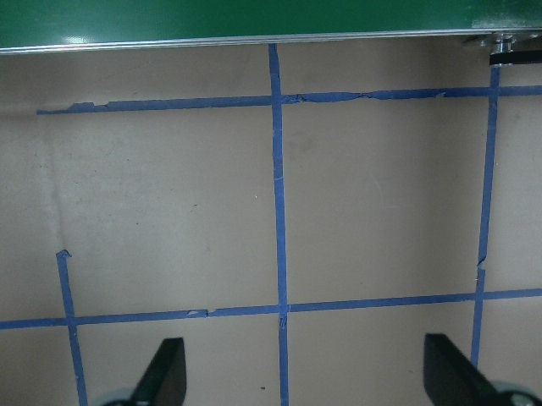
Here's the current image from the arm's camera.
Input: Distance of pixel column 142, row 227 from the lens? [centimeters] Roughly is fine.
Output: approx. 44 centimetres
Input: distance camera pixel column 187, row 271
[centimeters] Roughly is fine.
Output: approx. 45 centimetres
Input: Give me the range from the camera to pixel column 250, row 123. [centimeters] Roughly is fine.
Output: approx. 42 centimetres
Input: From where this photo was taken, how far away is pixel column 289, row 373? [centimeters] Roughly is fine.
Output: approx. 49 centimetres
Input: In this picture, how far from the camera is pixel column 421, row 227? [centimeters] Roughly is fine.
Output: approx. 46 centimetres
